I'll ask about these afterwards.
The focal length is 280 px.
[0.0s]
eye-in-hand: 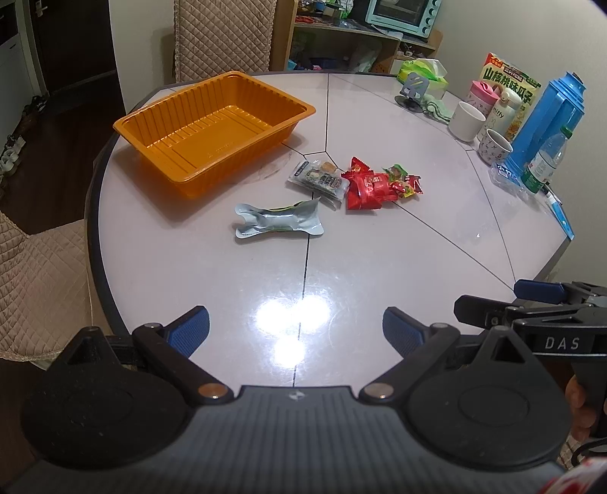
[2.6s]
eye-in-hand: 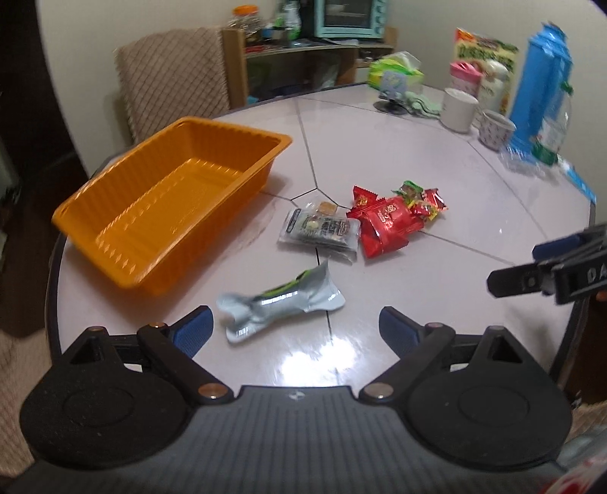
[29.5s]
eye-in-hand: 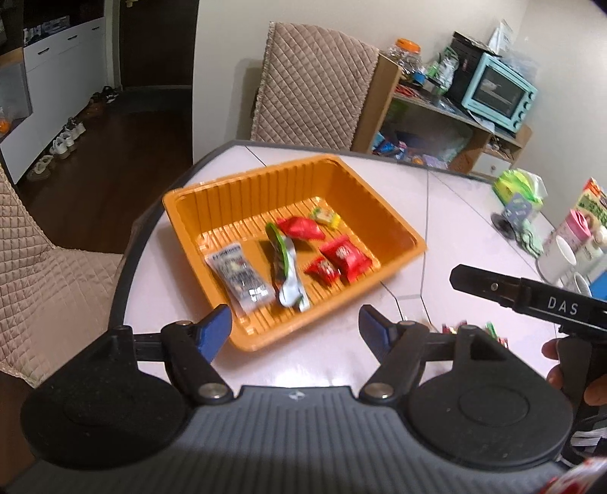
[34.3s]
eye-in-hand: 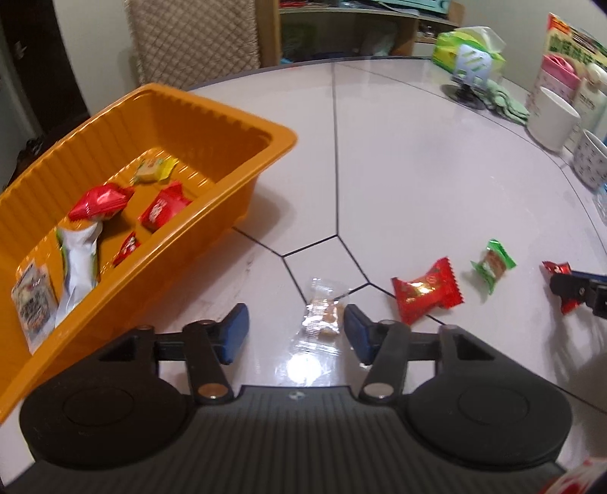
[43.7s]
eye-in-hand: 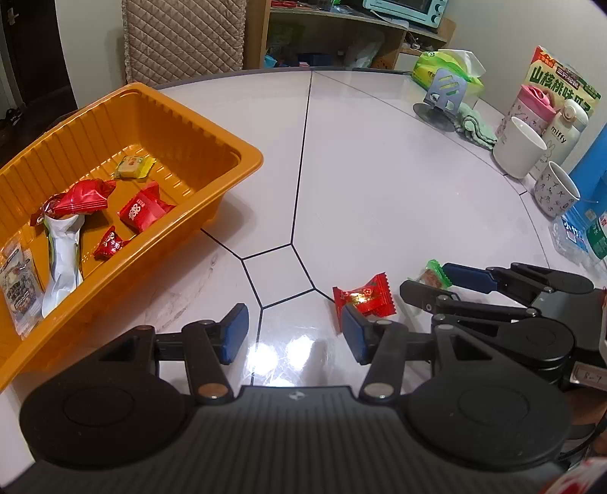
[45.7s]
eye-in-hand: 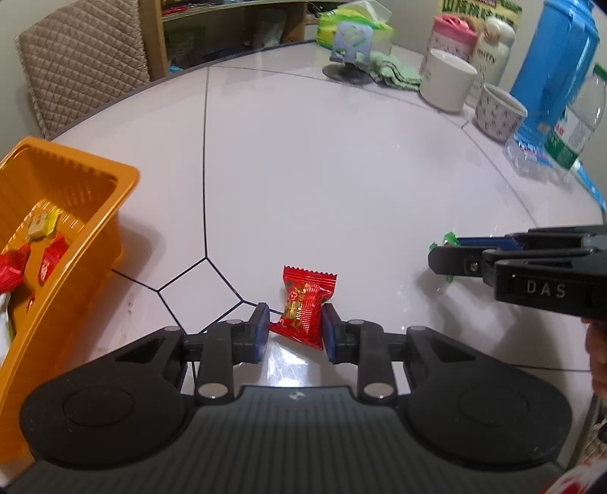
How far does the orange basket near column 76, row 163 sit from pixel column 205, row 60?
around 109.7 centimeters
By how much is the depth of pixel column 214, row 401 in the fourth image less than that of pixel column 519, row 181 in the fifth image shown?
33.0 centimeters
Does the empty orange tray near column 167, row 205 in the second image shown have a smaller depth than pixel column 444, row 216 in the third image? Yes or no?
yes
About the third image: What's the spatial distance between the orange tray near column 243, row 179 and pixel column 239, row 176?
around 0.6 centimeters
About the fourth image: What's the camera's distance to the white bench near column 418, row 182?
around 24.6 centimeters
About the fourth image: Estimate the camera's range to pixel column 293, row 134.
around 17.4 centimeters
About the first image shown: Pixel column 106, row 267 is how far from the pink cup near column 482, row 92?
around 92.0 centimeters
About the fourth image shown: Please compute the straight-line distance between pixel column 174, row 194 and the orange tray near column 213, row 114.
around 6.9 centimeters
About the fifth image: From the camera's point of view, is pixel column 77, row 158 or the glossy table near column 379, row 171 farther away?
the glossy table near column 379, row 171
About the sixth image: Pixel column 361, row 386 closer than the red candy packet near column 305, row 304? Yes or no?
yes
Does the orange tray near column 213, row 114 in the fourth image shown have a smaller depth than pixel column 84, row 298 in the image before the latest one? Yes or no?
no
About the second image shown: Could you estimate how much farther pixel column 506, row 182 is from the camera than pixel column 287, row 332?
around 17.1 centimeters
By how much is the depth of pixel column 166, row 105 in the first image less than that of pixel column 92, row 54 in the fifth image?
33.0 centimeters
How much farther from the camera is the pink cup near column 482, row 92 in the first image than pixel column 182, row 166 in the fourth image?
32.2 centimeters
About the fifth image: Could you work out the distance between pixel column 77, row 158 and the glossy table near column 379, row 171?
around 34.7 centimeters
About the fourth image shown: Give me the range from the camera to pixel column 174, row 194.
around 20.0 centimeters
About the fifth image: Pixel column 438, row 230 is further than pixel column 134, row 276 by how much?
around 9.4 centimeters
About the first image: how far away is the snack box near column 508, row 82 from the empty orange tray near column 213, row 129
around 85.9 centimeters
